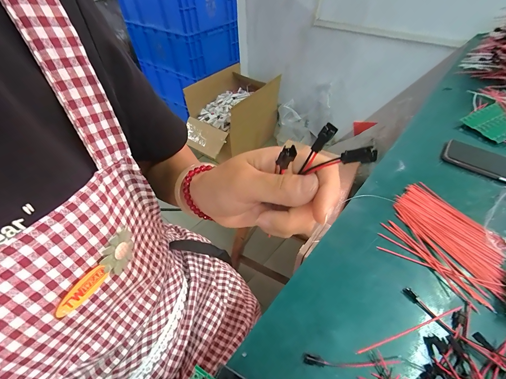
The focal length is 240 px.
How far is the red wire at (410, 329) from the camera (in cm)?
26.7
